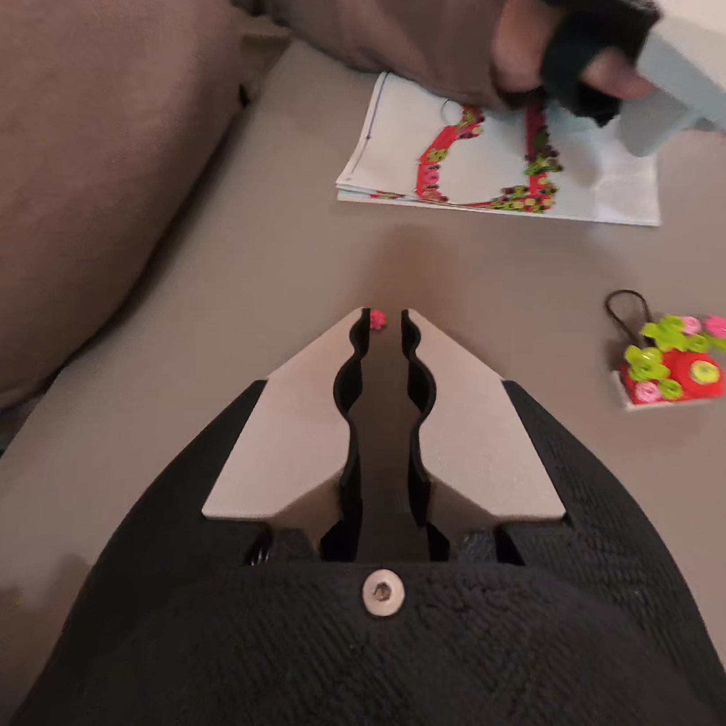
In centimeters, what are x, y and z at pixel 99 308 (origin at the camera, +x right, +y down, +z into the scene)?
(-12.8, -2.8, 18.4)

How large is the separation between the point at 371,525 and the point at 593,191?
0.199m

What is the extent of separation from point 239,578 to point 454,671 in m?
0.031

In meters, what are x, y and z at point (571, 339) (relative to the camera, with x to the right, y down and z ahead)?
(0.094, -0.011, 0.154)

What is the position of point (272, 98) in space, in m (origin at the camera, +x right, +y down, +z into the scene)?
(-0.064, -0.192, 0.254)

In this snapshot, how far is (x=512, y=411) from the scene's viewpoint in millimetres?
84

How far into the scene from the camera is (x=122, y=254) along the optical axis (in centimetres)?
18.4

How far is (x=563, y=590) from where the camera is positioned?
0.165 feet

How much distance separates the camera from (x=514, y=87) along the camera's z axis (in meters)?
0.179

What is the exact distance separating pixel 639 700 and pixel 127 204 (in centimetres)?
22.8

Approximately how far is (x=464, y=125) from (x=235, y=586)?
252mm

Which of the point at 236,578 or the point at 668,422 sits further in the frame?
the point at 668,422

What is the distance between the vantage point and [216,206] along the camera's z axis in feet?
0.732

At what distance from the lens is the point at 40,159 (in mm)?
148

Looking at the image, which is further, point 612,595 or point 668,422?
point 668,422

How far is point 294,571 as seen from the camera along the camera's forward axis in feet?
0.181

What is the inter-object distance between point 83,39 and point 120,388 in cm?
15.2

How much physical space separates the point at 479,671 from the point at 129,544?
0.057m

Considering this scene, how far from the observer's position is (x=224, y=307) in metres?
0.194

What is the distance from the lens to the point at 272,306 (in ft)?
0.619
